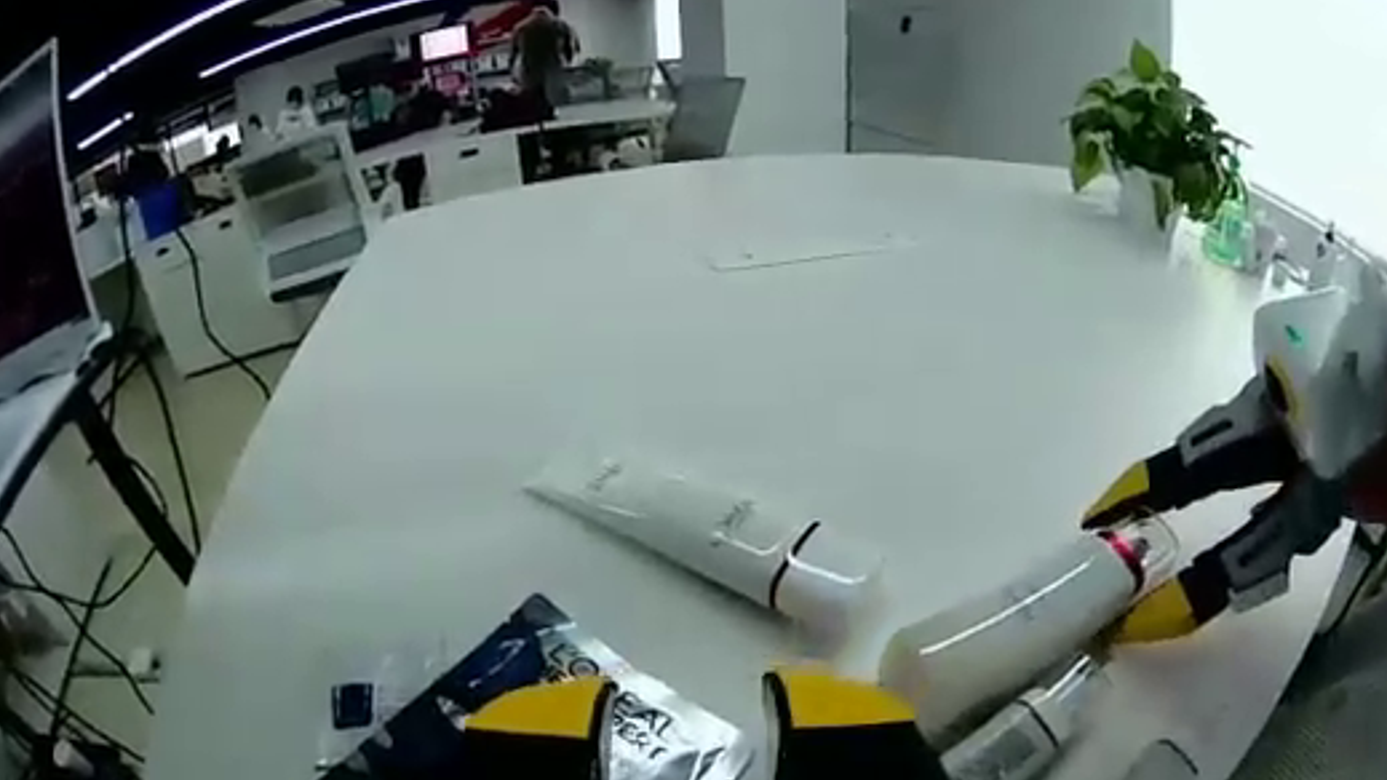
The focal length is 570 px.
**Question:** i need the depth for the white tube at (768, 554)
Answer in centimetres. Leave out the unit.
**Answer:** 22.8

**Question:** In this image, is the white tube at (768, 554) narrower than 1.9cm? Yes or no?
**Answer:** No

